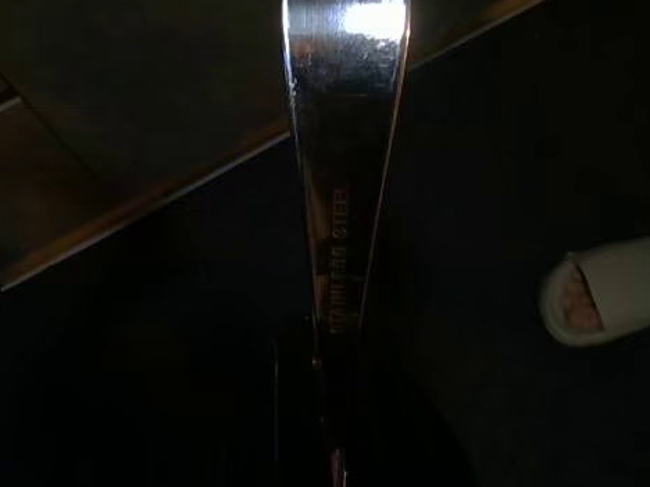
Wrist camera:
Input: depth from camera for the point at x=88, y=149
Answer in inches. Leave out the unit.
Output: 21.0
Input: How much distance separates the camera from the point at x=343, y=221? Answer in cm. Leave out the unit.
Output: 8.0
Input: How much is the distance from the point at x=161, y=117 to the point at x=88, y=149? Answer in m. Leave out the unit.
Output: 0.080
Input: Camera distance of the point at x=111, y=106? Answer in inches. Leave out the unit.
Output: 19.6
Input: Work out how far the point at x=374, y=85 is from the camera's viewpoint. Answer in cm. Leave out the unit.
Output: 7.5
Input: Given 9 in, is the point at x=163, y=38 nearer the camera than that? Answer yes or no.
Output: No.
